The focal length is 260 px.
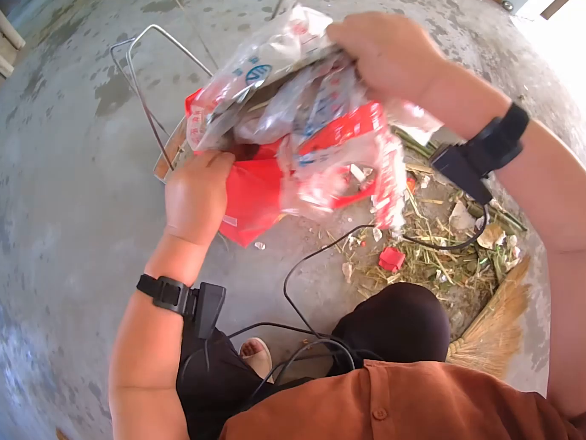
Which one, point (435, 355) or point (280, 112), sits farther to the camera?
point (435, 355)

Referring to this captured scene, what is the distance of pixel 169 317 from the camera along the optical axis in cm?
25.2

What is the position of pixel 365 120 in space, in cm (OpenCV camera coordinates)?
(7.2, -10.1, 24.4)

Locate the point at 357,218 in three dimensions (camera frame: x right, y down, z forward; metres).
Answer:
(0.190, -0.005, 0.756)

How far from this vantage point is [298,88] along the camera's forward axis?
242mm

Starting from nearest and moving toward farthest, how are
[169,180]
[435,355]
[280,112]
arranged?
[280,112]
[169,180]
[435,355]

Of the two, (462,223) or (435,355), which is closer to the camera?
(435,355)

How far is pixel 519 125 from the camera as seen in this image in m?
0.14

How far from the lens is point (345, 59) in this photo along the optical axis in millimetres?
231

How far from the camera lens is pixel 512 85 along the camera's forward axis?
0.90 meters

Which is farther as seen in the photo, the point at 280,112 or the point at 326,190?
the point at 326,190

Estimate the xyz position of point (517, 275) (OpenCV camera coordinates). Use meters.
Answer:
(0.855, 0.209, 0.709)

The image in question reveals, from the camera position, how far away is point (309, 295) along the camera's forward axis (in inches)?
28.83

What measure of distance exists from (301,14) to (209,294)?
0.39m

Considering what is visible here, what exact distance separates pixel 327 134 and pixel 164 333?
10.71 inches

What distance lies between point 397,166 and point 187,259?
10.30 inches

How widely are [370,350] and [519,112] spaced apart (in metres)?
0.36

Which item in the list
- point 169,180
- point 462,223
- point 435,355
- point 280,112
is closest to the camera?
point 280,112

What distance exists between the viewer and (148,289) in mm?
257

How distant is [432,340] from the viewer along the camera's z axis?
327 mm

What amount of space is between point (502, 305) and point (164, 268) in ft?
3.44

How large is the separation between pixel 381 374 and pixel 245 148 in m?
0.38

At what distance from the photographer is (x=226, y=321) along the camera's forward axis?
0.69 m
